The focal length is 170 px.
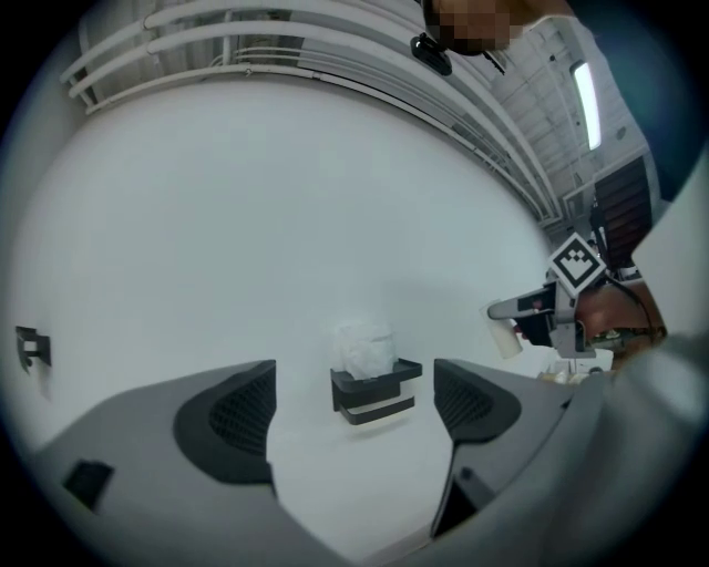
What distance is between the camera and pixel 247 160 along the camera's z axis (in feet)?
1.159

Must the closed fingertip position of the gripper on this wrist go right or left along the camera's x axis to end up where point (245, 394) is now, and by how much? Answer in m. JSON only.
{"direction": "left", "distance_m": 0.052}

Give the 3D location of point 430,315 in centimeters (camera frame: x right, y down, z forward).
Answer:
(20.4, 9.3, 42.8)

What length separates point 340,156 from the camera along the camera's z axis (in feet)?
1.551

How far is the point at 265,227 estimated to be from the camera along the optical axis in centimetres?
33.0

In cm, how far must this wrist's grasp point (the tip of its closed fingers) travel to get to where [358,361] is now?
18.6

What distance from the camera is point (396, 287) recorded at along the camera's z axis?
40.9 cm

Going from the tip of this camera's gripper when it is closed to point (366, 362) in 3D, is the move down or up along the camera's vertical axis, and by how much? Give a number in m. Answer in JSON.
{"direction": "down", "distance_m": 0.090}

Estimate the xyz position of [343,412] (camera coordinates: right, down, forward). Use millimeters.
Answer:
(-22, 248, 266)

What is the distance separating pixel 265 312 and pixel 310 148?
50.4 centimetres

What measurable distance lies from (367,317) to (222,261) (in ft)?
1.071

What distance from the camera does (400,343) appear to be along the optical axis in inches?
14.79

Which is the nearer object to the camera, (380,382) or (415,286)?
(380,382)

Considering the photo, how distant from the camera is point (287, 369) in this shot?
0.281 metres

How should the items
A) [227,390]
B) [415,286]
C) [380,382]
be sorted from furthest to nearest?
[415,286] > [380,382] > [227,390]

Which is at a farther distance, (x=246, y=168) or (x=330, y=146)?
(x=330, y=146)

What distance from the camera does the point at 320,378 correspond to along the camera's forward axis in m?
0.298

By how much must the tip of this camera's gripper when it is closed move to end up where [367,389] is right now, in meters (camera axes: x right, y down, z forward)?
(0.011, 0.124, 0.135)

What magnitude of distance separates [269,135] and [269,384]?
660 mm

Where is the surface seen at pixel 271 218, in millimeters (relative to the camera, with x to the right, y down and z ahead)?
(-189, -141, 341)

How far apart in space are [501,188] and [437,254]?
159.4cm

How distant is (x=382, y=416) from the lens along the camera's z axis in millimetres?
246

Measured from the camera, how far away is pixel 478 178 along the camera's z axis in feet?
3.089

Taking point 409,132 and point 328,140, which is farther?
point 409,132

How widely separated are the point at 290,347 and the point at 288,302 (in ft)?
0.281

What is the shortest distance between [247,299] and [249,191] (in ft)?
0.864

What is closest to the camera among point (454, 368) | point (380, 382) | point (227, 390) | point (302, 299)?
point (227, 390)
